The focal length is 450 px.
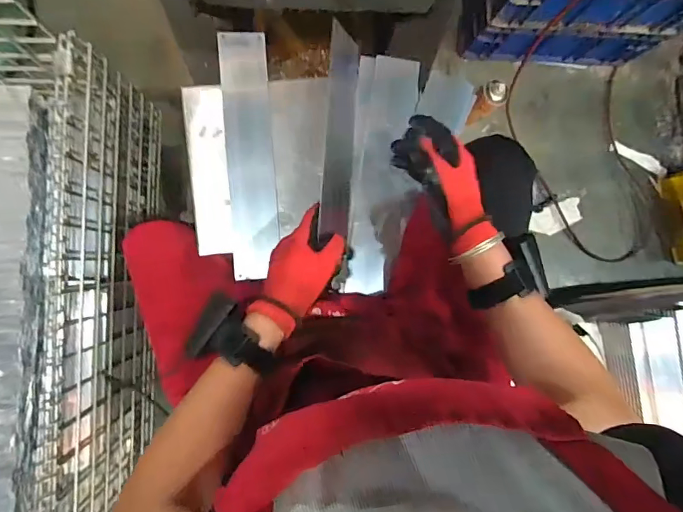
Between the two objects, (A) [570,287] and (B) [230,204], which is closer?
(B) [230,204]

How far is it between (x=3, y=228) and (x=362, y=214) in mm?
922

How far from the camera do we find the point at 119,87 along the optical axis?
2.612ft

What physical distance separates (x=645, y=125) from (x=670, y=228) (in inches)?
12.00

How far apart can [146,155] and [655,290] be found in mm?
1201

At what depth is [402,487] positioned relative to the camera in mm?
257

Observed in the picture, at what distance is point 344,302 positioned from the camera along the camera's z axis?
0.576 metres

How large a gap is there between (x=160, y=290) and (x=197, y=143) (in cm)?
20.7

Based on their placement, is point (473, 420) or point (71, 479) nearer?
point (473, 420)

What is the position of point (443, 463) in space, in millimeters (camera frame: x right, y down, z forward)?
(59, 121, 264)

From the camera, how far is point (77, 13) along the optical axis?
3.368 feet

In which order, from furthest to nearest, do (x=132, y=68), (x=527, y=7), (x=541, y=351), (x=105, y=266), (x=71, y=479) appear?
1. (x=132, y=68)
2. (x=527, y=7)
3. (x=105, y=266)
4. (x=71, y=479)
5. (x=541, y=351)

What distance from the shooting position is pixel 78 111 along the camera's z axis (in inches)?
26.34

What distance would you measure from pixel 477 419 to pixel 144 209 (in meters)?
0.843

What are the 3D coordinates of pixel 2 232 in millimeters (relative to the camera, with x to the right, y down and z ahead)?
(-781, -54, 1049)

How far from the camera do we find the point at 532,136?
124.2 cm

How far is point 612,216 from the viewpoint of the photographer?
125.3 centimetres

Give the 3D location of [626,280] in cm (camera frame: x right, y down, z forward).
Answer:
(75.9, 6.6, 120.4)

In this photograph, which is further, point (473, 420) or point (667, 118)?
point (667, 118)

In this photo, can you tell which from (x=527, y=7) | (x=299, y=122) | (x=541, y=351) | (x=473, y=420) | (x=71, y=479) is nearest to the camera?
(x=473, y=420)

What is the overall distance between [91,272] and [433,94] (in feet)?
1.982

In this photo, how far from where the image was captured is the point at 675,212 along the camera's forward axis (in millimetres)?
1205

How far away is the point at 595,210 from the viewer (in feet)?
4.133
